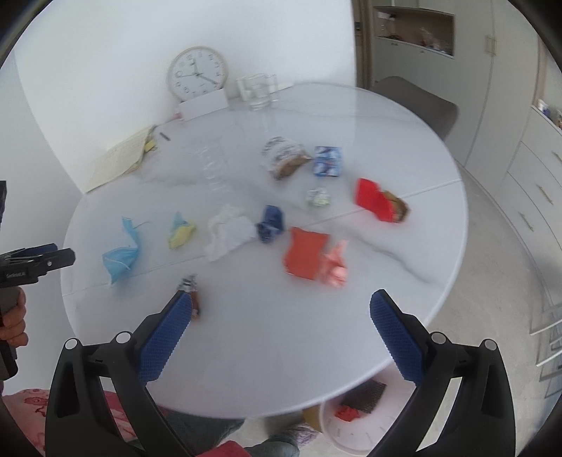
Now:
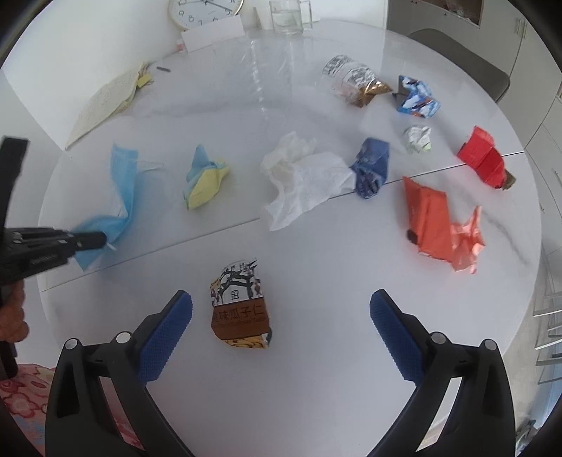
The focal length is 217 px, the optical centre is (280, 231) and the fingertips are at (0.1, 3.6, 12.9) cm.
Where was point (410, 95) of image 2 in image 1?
[317, 163]
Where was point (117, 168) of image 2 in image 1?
[127, 225]
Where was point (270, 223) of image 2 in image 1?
[208, 257]
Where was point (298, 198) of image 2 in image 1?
[223, 243]
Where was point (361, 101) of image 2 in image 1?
[284, 174]
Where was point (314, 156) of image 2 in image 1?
[235, 218]
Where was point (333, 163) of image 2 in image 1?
[244, 223]
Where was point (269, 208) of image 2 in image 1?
[206, 249]
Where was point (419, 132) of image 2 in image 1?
[313, 193]
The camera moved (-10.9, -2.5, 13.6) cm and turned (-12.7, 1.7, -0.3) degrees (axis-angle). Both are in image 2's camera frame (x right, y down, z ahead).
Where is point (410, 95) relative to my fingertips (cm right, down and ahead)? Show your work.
Match in image 1: (317, 163)
Lens distortion: too large to triangulate
Depth ~ 19.2 cm
Right of the camera ~ 16.1 cm
Down from the camera ~ -16.8 cm
From the fingertips = (right, down, depth) - fingertips = (16.1, -16.8, 19.2) - (0.1, 3.6, 12.9) = (16.0, -20.4, 6.3) cm
Between the fingers? no
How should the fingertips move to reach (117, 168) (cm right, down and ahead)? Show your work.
Match in image 1: (127, 225)
Lens distortion: too large to triangulate
Depth ~ 19.2 cm
Right of the camera ~ -18.9 cm
Down from the camera ~ -7.3 cm
From the fingertips = (right, down, depth) - fingertips = (-18.9, -7.3, 19.2) - (0.1, 3.6, 12.9) = (-19.0, -10.9, 6.3) cm
Between the fingers? no
